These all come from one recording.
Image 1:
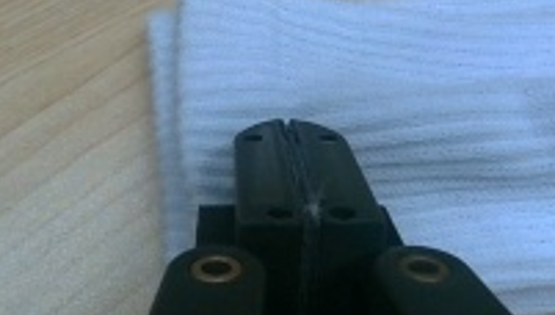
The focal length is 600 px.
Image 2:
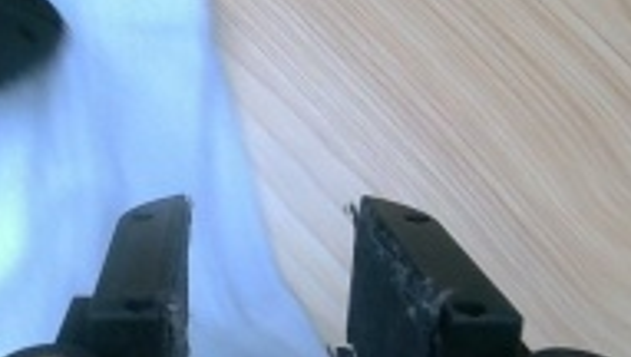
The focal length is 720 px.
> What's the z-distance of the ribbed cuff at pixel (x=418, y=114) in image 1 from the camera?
Its depth is about 0.105 metres.
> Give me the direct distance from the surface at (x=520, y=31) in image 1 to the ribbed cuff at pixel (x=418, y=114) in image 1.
Just about 0.032 metres.
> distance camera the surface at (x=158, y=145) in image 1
Roughly 0.120 metres.
